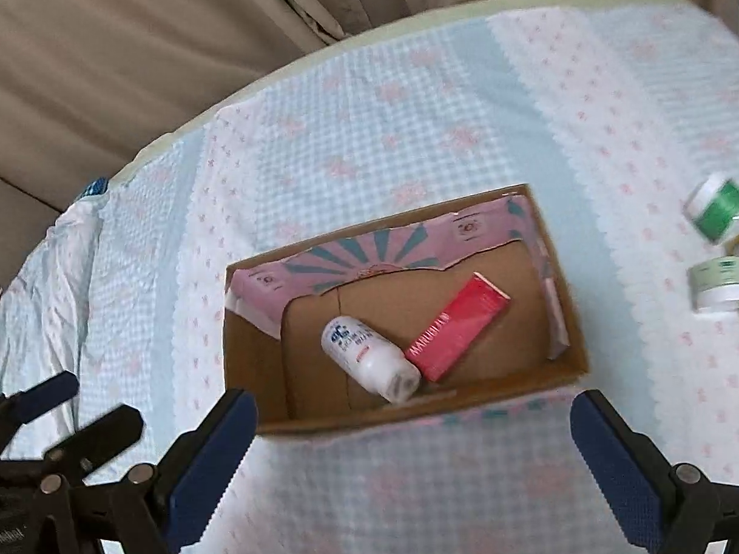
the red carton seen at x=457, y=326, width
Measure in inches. 1.7 in
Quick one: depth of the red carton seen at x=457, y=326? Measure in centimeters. 33.3 cm
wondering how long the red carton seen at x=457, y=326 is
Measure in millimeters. 103 mm
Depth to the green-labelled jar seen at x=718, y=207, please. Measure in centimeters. 27.7 cm
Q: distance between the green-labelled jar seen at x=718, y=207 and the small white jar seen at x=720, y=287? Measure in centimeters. 9.0 cm
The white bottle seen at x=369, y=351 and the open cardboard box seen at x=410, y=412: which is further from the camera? the white bottle
